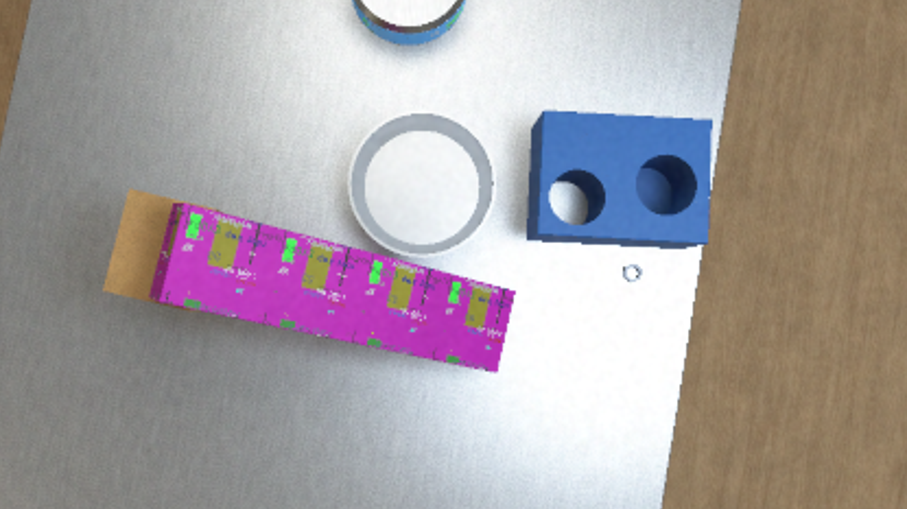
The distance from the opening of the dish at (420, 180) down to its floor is 2.0 centimeters.
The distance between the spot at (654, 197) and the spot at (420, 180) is 16.9 centimeters.
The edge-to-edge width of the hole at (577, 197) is 3.7 centimeters.
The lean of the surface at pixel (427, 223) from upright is 90 degrees.
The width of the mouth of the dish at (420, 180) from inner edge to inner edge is 9.8 centimeters.
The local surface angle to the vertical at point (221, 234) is 63 degrees.
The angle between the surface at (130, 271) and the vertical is 90 degrees.
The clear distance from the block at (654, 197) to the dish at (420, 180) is 2.6 centimeters.
